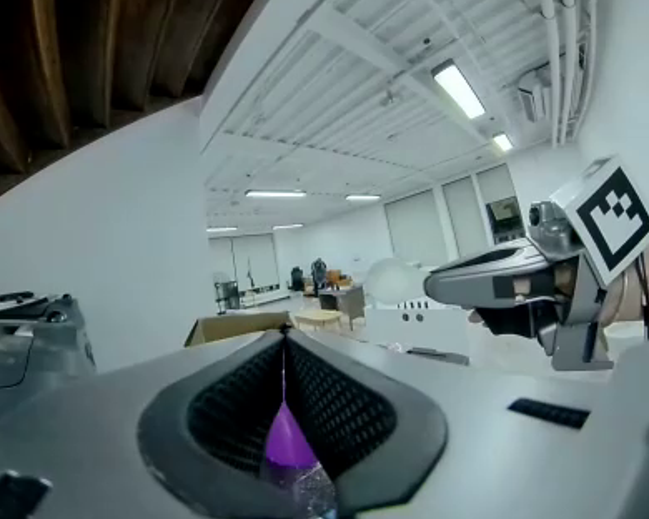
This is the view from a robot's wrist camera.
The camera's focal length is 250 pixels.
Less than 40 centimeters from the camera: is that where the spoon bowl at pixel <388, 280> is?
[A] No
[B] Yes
B
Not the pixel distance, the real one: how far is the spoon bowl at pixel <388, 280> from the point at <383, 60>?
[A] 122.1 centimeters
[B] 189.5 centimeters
B
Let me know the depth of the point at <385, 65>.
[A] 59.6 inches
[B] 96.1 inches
A
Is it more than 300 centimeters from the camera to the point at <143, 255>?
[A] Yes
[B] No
B
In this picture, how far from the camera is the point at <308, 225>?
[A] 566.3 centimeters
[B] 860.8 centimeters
A
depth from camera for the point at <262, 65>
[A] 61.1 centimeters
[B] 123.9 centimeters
B
